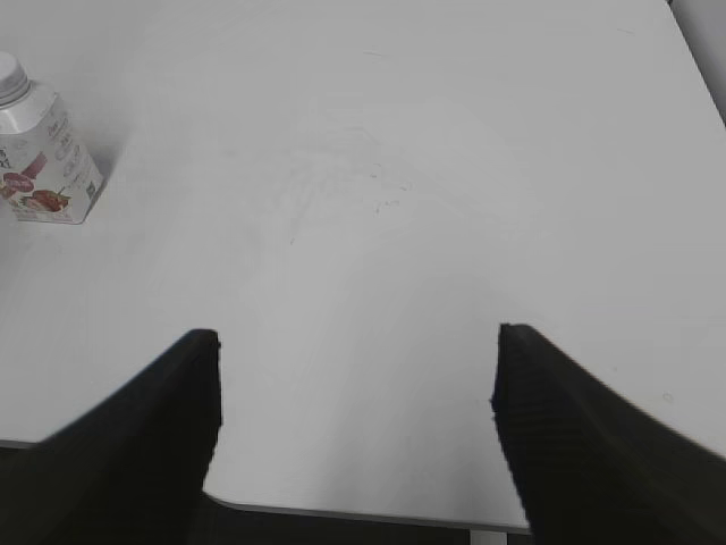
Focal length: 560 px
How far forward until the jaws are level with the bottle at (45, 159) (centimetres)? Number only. 29.2
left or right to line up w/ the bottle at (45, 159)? left
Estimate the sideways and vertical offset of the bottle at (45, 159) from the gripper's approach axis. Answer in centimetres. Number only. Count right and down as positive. -21.5, 3.1
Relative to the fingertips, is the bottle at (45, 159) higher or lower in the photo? higher
